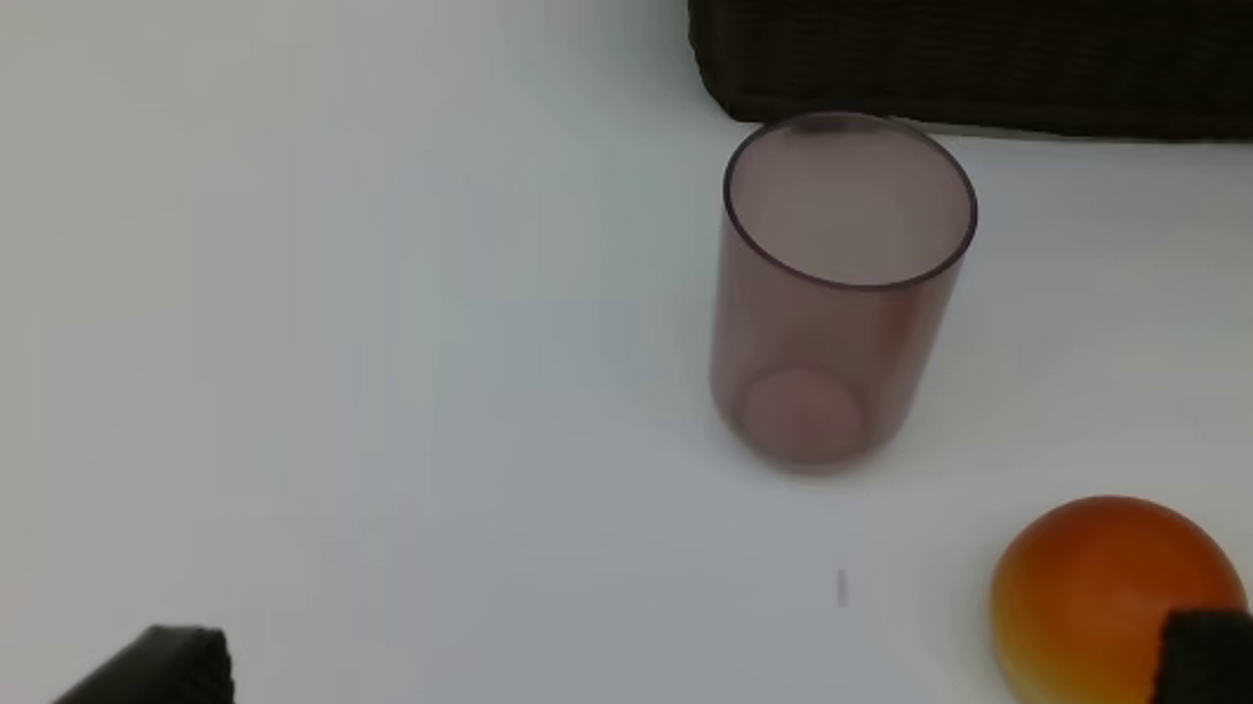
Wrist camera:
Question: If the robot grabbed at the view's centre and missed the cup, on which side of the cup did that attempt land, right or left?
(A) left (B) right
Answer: A

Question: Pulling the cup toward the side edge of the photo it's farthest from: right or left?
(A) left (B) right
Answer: A

